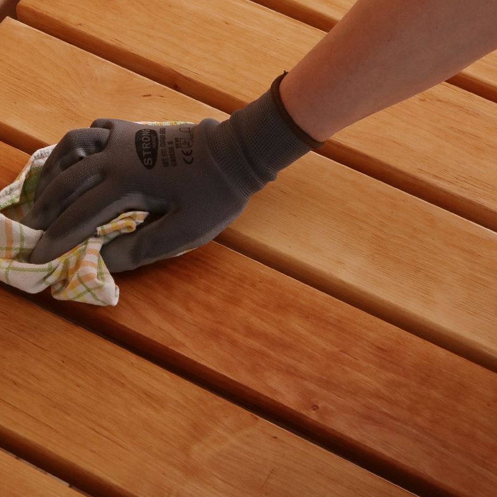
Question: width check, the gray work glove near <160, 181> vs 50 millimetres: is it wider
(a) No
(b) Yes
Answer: (b) Yes

